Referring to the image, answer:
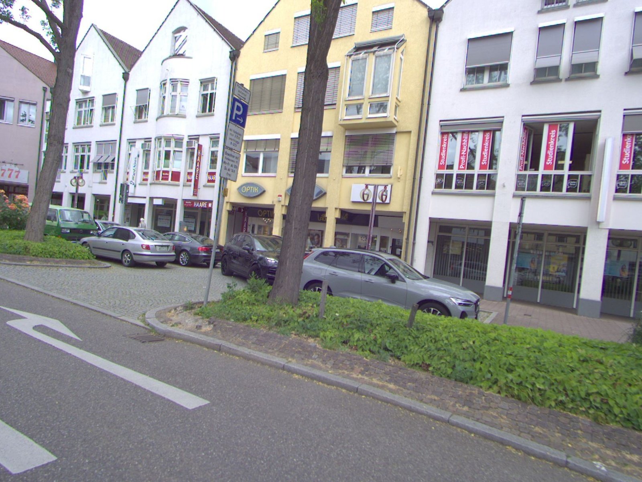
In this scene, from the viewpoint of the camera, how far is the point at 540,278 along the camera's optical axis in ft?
56.9

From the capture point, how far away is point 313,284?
1012 cm

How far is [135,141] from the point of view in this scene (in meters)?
27.7

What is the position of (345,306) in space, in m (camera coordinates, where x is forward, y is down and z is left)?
(6.92, 1.11, -0.43)

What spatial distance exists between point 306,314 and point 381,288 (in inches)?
129

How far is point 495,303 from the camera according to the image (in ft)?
49.7

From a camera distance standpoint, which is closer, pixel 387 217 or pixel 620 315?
pixel 620 315

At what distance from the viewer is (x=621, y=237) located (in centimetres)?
1614

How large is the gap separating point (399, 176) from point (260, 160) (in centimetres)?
816

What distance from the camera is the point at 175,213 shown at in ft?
95.6

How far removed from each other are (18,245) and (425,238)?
1466 centimetres

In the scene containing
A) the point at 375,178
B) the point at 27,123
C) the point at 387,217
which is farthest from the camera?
the point at 27,123

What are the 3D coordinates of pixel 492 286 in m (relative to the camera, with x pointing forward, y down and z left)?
(15.83, 1.74, -6.76)

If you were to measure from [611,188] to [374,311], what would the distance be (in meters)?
12.5

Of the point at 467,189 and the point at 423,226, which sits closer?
the point at 423,226

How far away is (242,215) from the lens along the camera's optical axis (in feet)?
90.9

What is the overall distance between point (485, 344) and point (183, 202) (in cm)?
2300

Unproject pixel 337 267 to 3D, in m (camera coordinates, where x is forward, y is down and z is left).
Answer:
(9.98, 0.65, -0.42)

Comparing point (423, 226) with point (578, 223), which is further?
point (423, 226)

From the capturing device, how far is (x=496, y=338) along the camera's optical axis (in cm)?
528

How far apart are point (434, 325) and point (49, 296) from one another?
7123 millimetres

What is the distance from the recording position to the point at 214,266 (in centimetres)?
1815

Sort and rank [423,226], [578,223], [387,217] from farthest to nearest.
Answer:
[387,217] > [423,226] > [578,223]
